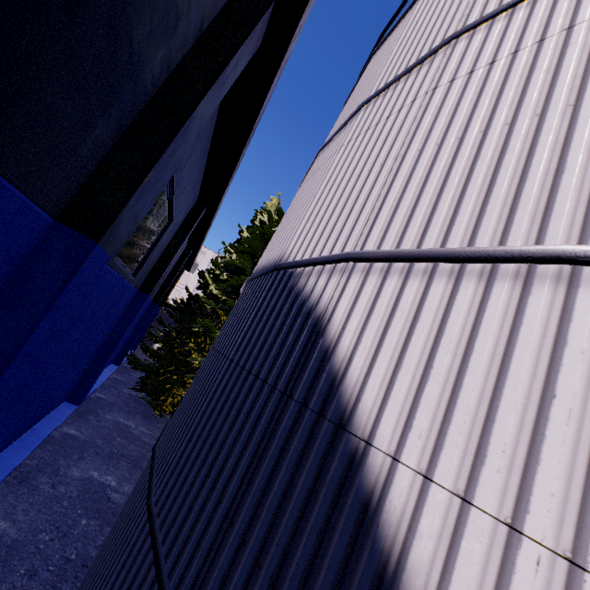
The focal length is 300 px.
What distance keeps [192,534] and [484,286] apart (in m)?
2.91

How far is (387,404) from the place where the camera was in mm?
1827

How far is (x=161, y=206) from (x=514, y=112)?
8.65 metres

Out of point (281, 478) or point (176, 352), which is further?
point (176, 352)

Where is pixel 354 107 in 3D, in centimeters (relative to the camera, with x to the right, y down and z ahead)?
(109, -344, 541)

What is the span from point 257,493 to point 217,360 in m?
2.26

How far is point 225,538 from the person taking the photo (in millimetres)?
2115

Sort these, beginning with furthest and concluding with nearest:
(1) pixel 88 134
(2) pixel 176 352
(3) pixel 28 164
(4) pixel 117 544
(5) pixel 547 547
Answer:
(2) pixel 176 352, (4) pixel 117 544, (1) pixel 88 134, (3) pixel 28 164, (5) pixel 547 547

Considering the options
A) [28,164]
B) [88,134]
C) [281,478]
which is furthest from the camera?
[88,134]

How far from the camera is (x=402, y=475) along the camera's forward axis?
5.19 feet

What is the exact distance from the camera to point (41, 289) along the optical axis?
11.3 ft

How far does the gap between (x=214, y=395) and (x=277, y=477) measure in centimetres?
159

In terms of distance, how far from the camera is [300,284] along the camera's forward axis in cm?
325

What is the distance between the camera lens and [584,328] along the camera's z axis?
4.61ft

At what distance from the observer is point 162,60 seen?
148 inches

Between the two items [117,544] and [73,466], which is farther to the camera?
[73,466]

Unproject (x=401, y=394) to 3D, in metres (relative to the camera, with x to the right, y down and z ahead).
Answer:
(0.65, 0.61, 1.80)

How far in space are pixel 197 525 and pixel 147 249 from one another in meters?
9.83

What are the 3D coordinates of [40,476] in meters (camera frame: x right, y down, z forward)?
(-6.13, 4.35, 7.09)

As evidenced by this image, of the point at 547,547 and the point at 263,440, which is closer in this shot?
the point at 547,547

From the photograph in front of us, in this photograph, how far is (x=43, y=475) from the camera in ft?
23.6

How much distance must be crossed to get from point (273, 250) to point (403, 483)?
12.7 ft

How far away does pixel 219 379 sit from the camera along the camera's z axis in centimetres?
356
